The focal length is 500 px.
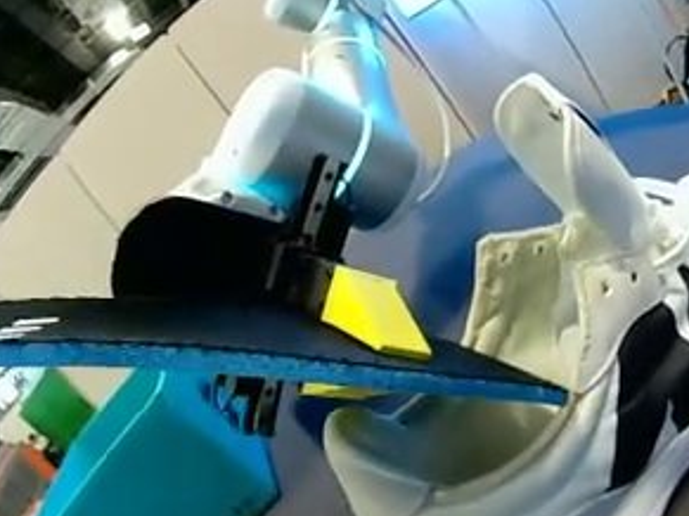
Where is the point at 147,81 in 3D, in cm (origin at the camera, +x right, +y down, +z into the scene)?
(-98.1, -86.0, 218.9)

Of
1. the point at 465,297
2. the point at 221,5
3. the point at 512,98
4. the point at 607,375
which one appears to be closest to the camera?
the point at 607,375

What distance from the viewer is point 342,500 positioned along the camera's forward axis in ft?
1.110

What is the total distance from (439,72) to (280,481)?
2.109 meters

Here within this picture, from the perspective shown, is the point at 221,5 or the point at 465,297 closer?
the point at 465,297

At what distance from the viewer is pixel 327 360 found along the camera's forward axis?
128 millimetres

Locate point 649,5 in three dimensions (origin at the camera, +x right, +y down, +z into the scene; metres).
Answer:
(1.636, -1.605, 2.304)

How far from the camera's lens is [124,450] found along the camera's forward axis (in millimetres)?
366

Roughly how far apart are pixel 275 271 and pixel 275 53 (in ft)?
7.212

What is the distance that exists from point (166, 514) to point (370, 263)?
502mm

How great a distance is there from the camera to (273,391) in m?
0.237

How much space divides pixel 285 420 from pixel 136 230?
0.368m

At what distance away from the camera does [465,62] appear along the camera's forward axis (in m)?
2.179

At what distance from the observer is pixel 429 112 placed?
7.277ft

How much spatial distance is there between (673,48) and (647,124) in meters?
2.439

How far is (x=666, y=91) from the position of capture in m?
2.418

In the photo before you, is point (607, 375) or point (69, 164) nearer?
point (607, 375)

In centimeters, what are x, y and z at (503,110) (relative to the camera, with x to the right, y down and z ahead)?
(6.2, -6.3, 19.5)

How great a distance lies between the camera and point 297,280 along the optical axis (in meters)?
0.216

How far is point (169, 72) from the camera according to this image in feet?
7.172

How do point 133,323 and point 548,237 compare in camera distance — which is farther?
point 548,237

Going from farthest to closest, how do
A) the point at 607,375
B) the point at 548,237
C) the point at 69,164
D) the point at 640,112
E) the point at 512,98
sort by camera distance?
the point at 69,164 > the point at 640,112 > the point at 548,237 > the point at 512,98 > the point at 607,375

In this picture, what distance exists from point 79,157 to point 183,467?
236.1 centimetres
